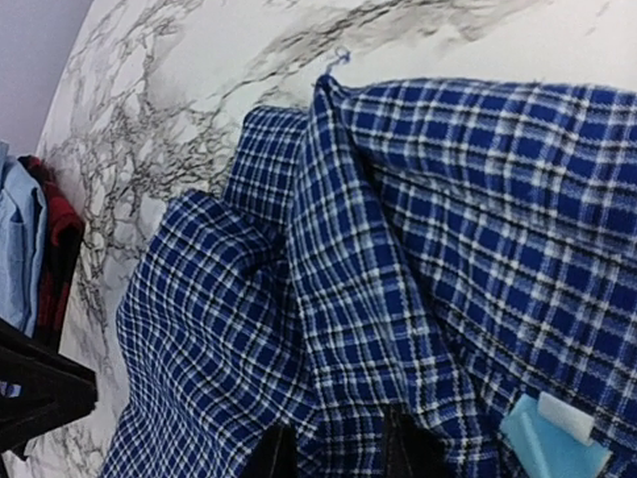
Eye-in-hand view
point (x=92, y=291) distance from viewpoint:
10.4 in.
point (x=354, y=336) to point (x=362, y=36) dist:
4.1 in.
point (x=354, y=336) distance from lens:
4.1 in.
